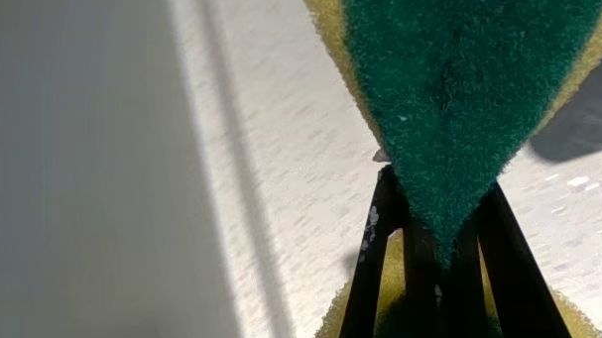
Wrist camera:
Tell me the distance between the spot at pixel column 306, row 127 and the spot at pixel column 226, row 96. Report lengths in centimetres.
4.8
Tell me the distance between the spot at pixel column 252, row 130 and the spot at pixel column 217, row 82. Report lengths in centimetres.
3.3
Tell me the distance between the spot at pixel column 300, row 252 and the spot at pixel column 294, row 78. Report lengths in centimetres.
10.4
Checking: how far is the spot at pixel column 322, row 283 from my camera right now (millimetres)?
341
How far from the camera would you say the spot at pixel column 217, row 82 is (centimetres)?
36.8
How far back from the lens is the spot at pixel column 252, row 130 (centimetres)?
38.0
